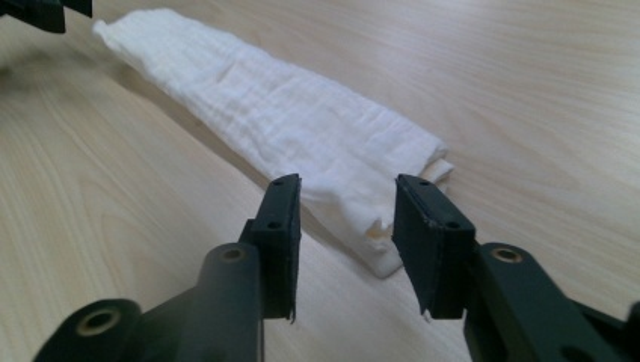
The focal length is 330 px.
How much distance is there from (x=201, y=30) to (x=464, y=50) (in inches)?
7.83

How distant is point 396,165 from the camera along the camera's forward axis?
0.483 feet

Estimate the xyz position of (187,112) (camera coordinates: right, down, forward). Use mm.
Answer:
(-95, -49, 237)

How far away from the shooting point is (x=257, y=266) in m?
0.064

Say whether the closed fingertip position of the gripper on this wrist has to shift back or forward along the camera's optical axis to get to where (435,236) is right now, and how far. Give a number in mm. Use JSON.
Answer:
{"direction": "back", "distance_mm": 41}

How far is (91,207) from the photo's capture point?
198 mm

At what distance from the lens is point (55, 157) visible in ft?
0.763

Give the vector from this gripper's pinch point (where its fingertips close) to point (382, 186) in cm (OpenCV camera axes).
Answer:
(1.9, -0.4, 3.3)

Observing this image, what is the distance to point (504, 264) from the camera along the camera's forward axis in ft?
0.208

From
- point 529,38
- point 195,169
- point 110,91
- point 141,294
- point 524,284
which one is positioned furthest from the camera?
point 110,91

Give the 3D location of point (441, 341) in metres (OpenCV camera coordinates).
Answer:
(0.047, 0.062, 0.126)

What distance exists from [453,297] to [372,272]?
75mm

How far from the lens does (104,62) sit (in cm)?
30.4

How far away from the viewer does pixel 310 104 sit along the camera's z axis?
19.1 centimetres

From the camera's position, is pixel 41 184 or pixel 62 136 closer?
pixel 41 184

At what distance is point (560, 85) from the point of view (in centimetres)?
19.5

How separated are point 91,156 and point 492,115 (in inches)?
10.34

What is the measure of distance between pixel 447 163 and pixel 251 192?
0.105 meters

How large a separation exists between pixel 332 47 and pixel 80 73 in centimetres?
23.5

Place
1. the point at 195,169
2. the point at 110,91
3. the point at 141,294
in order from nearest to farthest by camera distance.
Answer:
the point at 141,294 → the point at 195,169 → the point at 110,91

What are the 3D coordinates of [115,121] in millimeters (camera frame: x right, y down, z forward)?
(-154, -45, 246)

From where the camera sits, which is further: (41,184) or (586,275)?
(41,184)

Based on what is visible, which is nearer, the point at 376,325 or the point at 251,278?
the point at 251,278

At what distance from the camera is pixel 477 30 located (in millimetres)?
239

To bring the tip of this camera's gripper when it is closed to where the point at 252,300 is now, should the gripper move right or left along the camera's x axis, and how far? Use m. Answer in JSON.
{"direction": "left", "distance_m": 0.020}

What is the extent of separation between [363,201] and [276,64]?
0.400ft

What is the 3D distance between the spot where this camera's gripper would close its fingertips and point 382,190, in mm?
37
